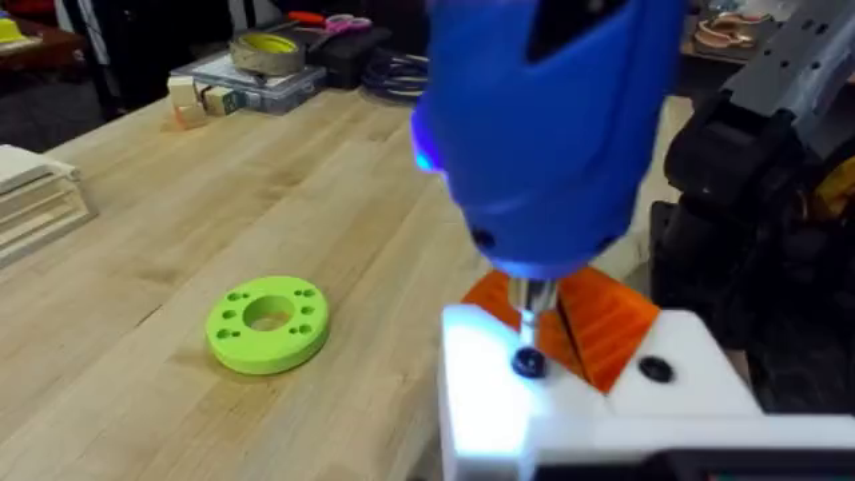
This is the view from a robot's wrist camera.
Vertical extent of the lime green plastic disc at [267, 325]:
2.1 cm
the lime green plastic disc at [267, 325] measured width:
8.6 cm
